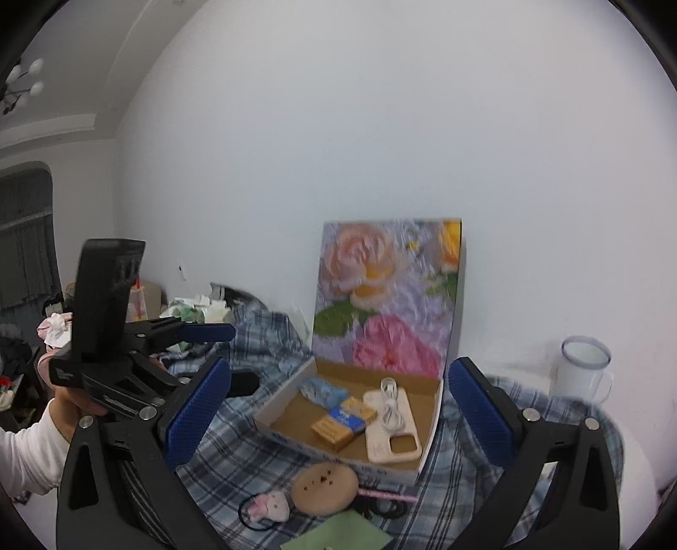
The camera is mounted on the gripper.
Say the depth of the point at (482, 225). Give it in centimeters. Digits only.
41.0
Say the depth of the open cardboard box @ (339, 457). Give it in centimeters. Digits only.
25.6
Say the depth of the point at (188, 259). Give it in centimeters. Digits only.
95.0
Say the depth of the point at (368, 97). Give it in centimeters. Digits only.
44.0
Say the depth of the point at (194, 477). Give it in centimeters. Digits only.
23.3
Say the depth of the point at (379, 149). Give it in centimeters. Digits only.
46.7
